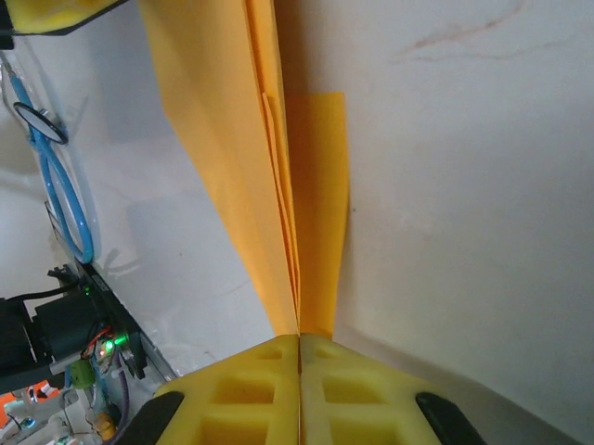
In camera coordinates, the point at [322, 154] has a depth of 8.7 centimeters.
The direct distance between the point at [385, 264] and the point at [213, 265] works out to 9.6 centimeters.
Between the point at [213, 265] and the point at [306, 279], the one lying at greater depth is the point at [213, 265].
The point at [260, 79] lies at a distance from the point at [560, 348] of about 8.5 centimeters.
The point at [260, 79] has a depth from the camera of 9.2 centimeters.
